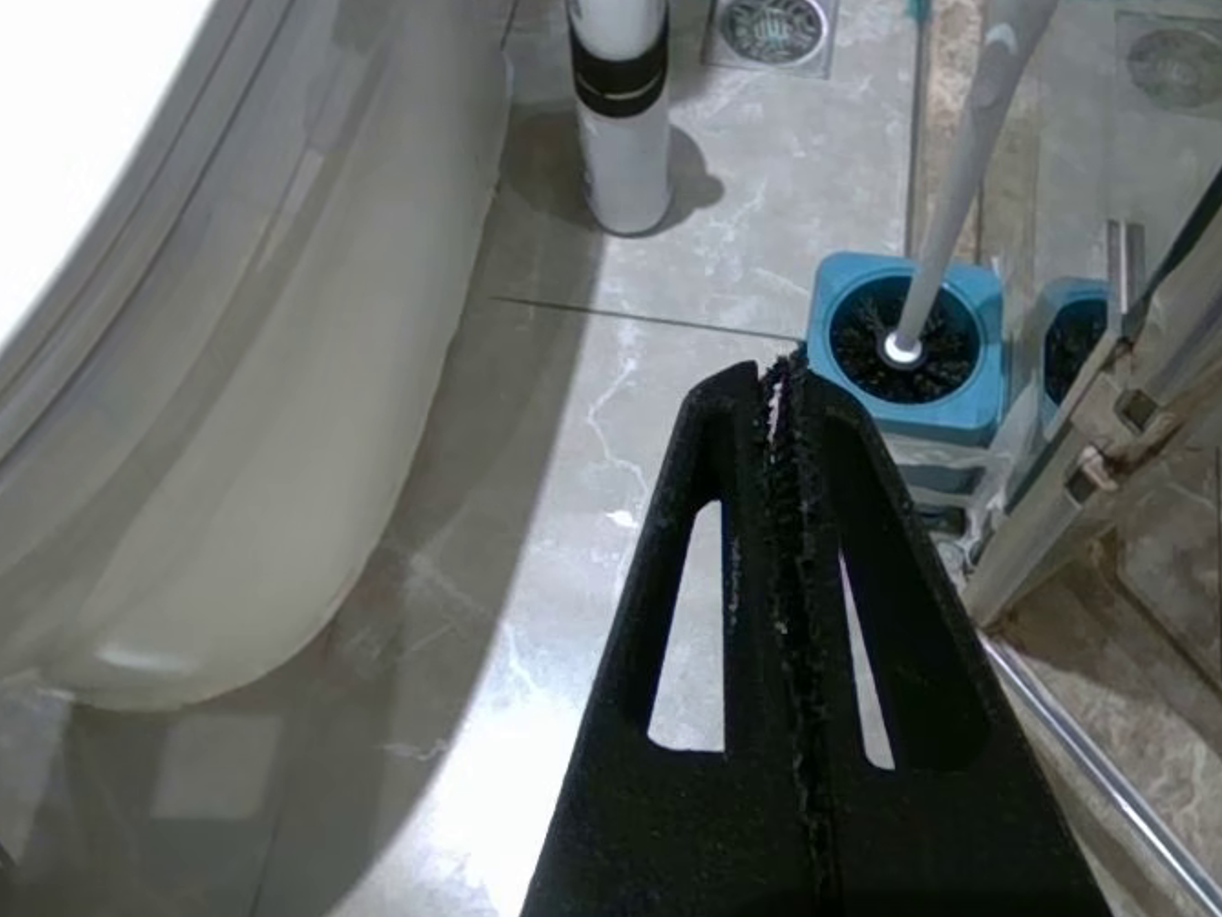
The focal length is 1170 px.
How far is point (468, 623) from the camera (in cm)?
72.2
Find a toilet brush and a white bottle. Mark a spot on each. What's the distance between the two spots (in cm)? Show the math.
Toilet brush: at (903, 316), depth ≈ 59.0 cm
White bottle: at (618, 15), depth ≈ 64.3 cm
Gap in the image plane ≈ 22.5 cm
Depth gap = 64.3 - 59.0 = 5.3 cm
Total distance = √(gap in the image plane² + depth gap²) = √(22.5² + 5.3²) = 23.1 cm
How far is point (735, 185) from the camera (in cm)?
84.5
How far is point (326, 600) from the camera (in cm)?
70.5
